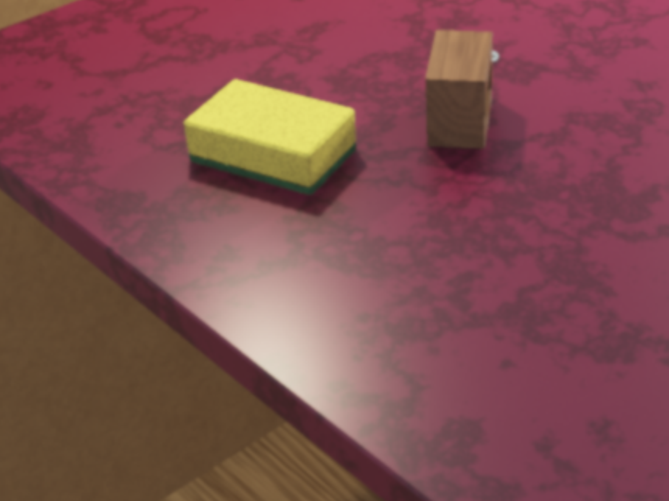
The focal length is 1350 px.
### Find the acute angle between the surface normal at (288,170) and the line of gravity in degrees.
89

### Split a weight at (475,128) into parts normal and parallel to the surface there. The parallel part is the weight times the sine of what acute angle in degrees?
90

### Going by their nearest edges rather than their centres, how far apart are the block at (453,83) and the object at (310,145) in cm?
5.1

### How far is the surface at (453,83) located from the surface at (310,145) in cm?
11.1

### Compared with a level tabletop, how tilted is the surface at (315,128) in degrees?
0

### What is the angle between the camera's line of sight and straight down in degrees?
53

